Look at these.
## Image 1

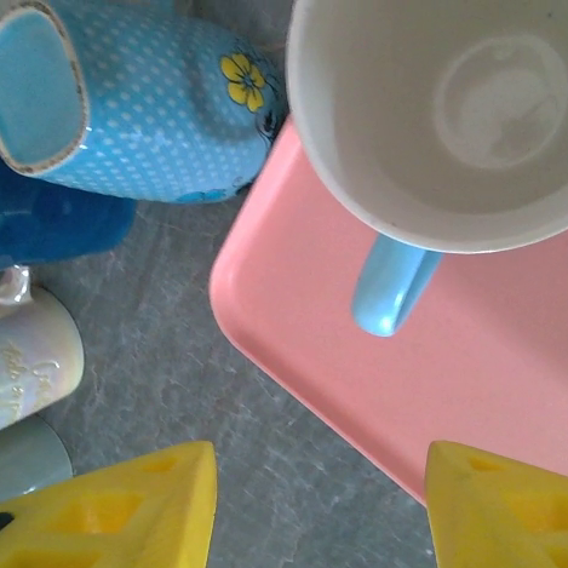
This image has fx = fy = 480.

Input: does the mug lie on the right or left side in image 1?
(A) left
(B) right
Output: B
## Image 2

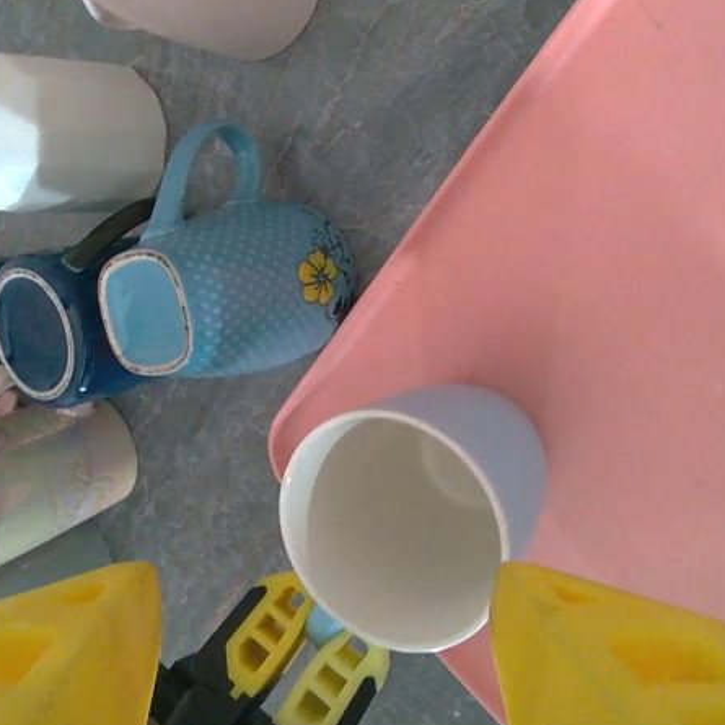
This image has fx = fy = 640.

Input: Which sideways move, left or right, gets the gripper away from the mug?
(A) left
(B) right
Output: B
